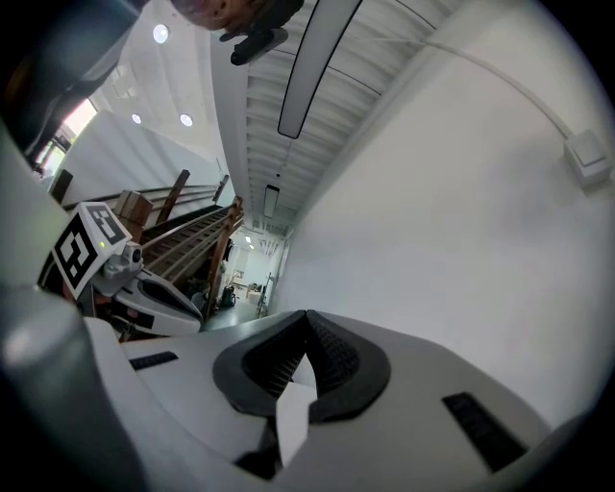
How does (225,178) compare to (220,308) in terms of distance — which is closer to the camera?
(220,308)

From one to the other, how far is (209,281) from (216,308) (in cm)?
82.0

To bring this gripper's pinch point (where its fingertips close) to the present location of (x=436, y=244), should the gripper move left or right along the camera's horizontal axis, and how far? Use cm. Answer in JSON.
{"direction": "right", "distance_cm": 37.4}

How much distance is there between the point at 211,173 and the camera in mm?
3726

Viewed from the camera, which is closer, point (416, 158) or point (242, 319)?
point (416, 158)

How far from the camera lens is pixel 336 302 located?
76.2cm

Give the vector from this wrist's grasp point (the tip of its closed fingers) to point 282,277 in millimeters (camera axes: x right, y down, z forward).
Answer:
(-482, 628, 2755)

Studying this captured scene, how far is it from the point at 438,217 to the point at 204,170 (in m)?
4.779

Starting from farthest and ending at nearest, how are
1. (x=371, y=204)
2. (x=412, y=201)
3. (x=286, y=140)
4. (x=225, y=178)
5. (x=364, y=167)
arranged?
1. (x=225, y=178)
2. (x=286, y=140)
3. (x=364, y=167)
4. (x=371, y=204)
5. (x=412, y=201)

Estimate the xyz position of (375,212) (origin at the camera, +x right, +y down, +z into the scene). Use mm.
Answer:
(328, -148, 653)

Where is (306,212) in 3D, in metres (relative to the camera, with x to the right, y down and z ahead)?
(-0.019, -0.512, 2.377)

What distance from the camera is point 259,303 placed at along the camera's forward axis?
384.1 cm

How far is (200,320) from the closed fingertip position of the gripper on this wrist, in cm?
14.7

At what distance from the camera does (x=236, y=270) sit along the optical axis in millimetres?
3932

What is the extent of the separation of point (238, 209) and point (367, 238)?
287.9 centimetres

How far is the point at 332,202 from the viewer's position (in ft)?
4.214

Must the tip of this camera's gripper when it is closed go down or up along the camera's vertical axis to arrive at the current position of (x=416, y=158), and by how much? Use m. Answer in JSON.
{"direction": "up", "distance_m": 0.395}

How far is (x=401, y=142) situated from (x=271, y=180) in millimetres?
2222

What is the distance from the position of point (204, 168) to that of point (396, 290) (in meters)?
4.765

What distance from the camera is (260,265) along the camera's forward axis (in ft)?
13.594

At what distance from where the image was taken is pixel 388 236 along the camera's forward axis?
531mm

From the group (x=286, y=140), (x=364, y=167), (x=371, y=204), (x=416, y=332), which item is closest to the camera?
(x=416, y=332)

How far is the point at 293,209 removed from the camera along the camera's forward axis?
329.6cm

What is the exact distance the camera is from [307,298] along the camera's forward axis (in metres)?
1.236

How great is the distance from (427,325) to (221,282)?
3.551 metres

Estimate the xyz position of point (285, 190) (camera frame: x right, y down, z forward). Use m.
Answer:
(-0.401, -0.996, 2.620)

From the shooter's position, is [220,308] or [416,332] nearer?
[416,332]
